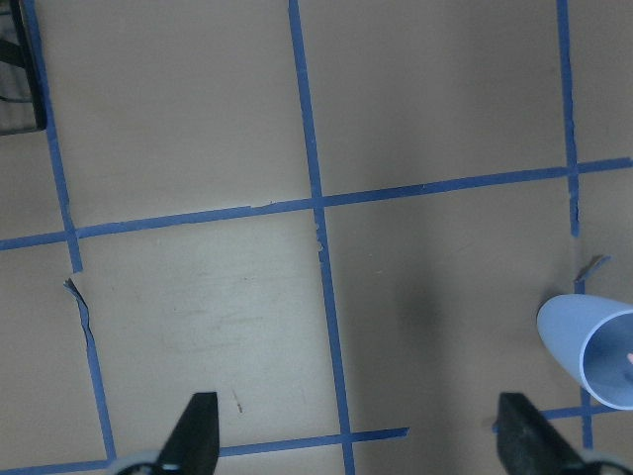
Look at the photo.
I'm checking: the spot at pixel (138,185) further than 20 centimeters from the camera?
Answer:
yes
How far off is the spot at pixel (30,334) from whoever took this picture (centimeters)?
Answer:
It's about 45.7 centimeters away.
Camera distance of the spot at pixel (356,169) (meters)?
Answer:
Somewhere near 0.434 meters.
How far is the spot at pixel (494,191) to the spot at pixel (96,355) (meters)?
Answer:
The distance is about 0.421 meters.
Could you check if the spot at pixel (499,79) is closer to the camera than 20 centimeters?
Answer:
no
